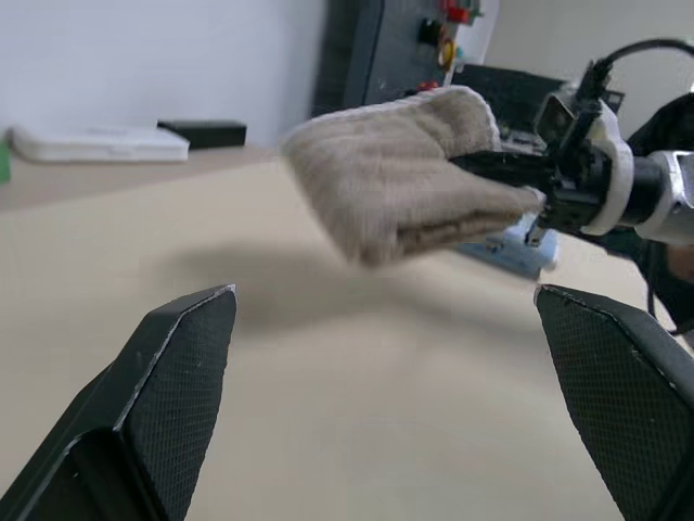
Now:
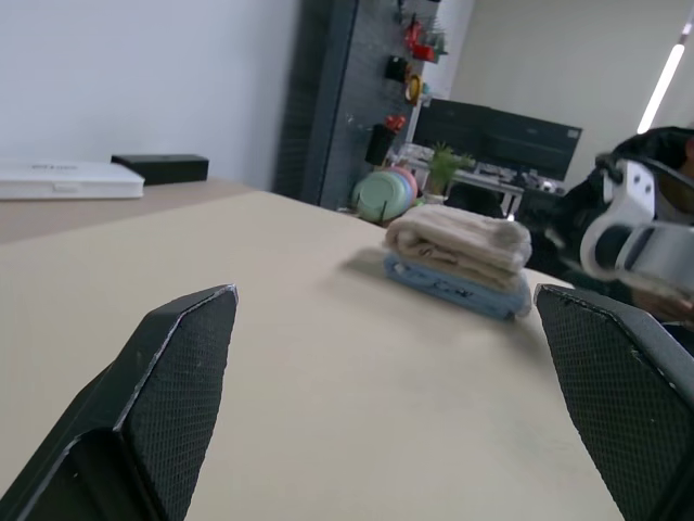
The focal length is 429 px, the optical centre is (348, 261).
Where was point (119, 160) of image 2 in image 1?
[165, 125]
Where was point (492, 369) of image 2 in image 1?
[521, 317]
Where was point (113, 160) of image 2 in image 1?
[159, 125]
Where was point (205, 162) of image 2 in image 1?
[243, 128]
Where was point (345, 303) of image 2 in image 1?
hidden
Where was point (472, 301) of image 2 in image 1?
[502, 258]
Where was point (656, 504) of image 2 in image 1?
on the gripper
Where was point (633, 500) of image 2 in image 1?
on the gripper
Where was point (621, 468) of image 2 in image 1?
on the gripper
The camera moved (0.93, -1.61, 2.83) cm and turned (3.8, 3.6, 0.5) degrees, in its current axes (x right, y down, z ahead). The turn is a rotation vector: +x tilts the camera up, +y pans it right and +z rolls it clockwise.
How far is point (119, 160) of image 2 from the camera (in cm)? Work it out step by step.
Match in image 1: (165, 125)
Lens distortion: small
With the camera's turn undone = (165, 125) rotated by (-3.8, -3.6, -0.5) degrees = (135, 154)
Shift in x = 135 - 119 = 16 px
Pixels from centre = 135 - 348 = -213 px
Depth = (focal length * move right - pixels from centre * move ahead) / shift = (429 * 0.93 - (-213) * 2.83) / 16 = (398.97 - (-602.79)) / 16 = 1001.76 / 16 = 62.6 cm
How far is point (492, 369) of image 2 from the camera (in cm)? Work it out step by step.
Match in image 1: (521, 317)
Lens distortion: small
With the camera's turn undone = (521, 317) rotated by (-3.8, -3.6, -0.5) degrees = (493, 343)
Shift in y = 343 - 369 = -26 px
Pixels from centre = 343 - 261 = 82 px
Depth = (focal length * move down - pixels from centre * move ahead) / shift = (429 * (-1.61) - 82 * 2.83) / (-26) = (-690.69 - 232.06) / (-26) = -922.75 / (-26) = 35.5 cm
